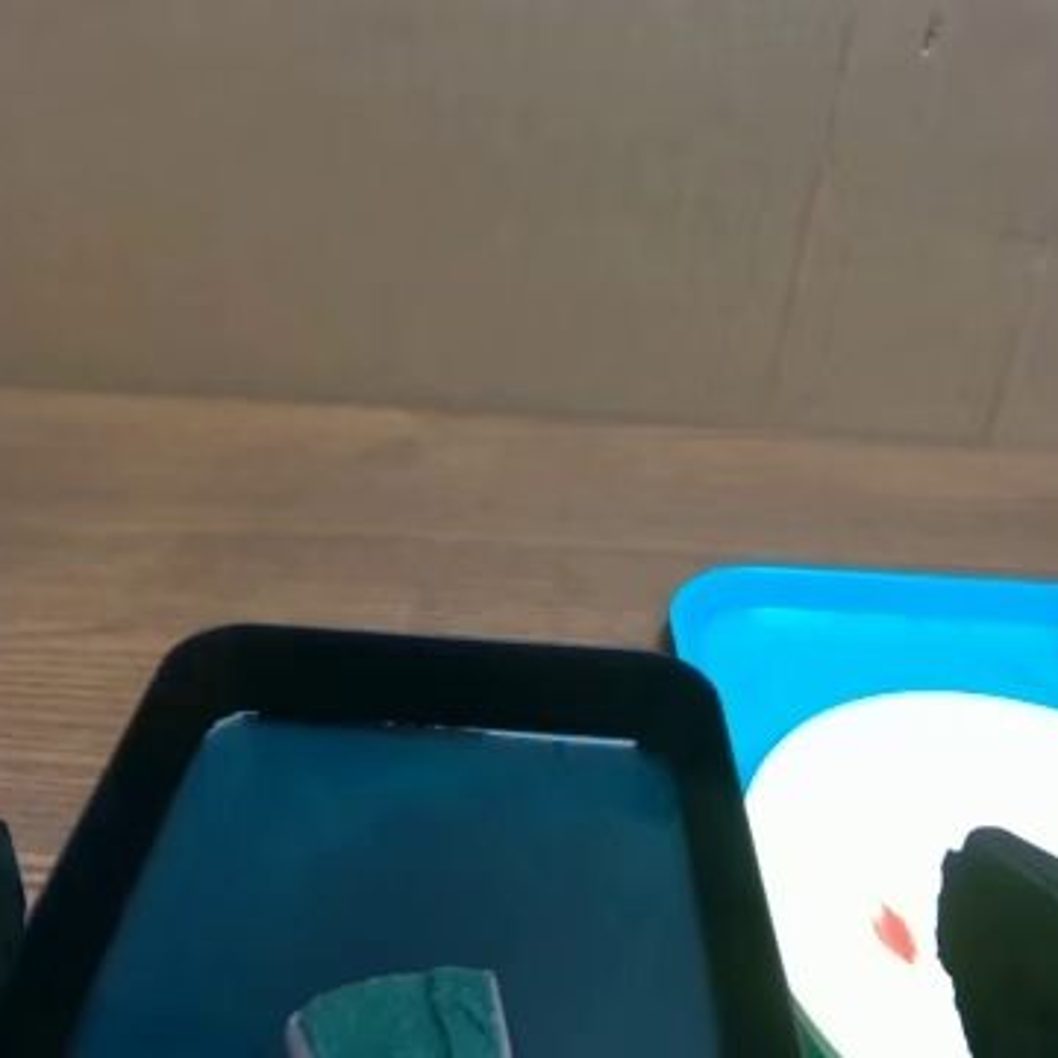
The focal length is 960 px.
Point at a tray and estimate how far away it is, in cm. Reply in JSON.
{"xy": [806, 636], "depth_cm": 41.4}
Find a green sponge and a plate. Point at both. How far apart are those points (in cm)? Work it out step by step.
Green sponge: at (412, 1015), depth ≈ 22.4 cm
Plate: at (924, 765), depth ≈ 32.8 cm
Offset in the image plane ≈ 17.2 cm
Depth offset = 32.8 − 22.4 = 10.4 cm
Distance = √(offset in the image plane² + depth offset²) = √(17.2² + 10.4²) = 20.1 cm
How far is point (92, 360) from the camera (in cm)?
62.6
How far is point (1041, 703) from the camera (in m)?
0.381
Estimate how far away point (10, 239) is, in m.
0.591
